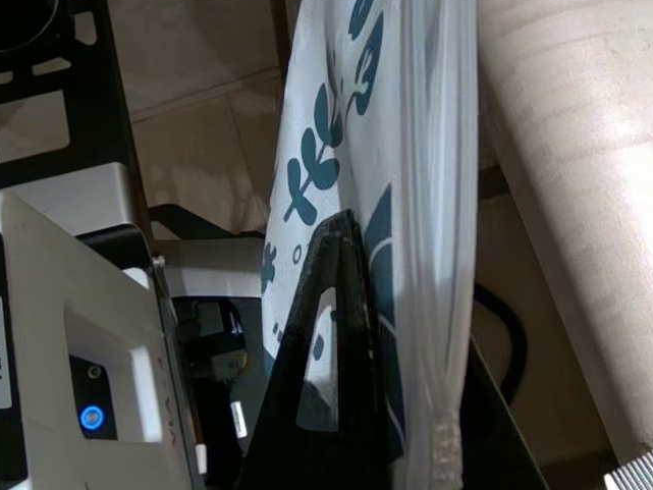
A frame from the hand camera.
The spot at pixel (506, 303) — depth, in metres?

1.037 meters.

I'd like to know the distance between the spot at pixel (562, 400) and the spot at pixel (79, 250). I need it in metres.

0.844 meters.

Say which is more distant from the camera: the spot at pixel (483, 280) or the spot at pixel (79, 250).

The spot at pixel (483, 280).

Identify whichever of the spot at pixel (219, 183) and the spot at pixel (562, 400) lies farther from the camera.

The spot at pixel (219, 183).

What distance separates the spot at pixel (483, 280) from the spot at pixel (550, 91), in metres?

0.774 meters.

Determine whether the spot at pixel (550, 91) is positioned at a distance of less than 0.13 meters from the camera.

No.

Along the viewing direction, how far away is the spot at pixel (609, 275), in metres?

0.284 meters.

what is distance between the spot at pixel (506, 303) and the spot at pixel (609, 275)
I need it in metres.

0.773 meters.

